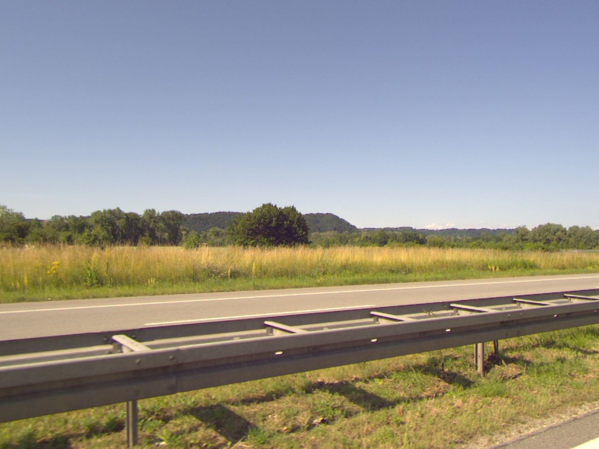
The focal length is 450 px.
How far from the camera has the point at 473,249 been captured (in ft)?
106

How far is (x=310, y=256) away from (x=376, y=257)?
175 inches

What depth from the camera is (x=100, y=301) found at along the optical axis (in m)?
11.1

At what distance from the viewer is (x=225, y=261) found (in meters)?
21.3

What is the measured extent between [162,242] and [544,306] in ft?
58.1

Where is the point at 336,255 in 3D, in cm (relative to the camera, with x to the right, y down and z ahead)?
(211, 175, 2674)

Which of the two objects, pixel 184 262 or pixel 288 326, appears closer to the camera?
pixel 288 326

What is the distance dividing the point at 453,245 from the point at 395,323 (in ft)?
98.2

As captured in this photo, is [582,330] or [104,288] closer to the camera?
[582,330]

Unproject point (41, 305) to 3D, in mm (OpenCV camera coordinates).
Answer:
(-6218, 1875, 10325)

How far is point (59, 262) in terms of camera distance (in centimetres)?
1744

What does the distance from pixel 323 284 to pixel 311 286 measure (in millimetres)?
1304

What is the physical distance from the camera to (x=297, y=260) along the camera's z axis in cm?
2430

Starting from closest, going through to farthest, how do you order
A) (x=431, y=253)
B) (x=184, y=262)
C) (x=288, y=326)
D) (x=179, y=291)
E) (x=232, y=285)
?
(x=288, y=326) → (x=179, y=291) → (x=232, y=285) → (x=184, y=262) → (x=431, y=253)

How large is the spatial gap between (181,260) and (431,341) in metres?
17.0

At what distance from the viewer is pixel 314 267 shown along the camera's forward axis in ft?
78.2

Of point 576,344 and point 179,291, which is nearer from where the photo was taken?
point 576,344

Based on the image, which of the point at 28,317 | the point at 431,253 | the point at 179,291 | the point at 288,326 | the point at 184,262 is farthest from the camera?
the point at 431,253

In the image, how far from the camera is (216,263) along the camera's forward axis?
2113 centimetres

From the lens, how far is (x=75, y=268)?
56.7 feet

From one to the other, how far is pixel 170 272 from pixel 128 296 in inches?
272

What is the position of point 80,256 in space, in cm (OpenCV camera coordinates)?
(-907, 127, 1793)

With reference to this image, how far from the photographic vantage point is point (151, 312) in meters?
9.11
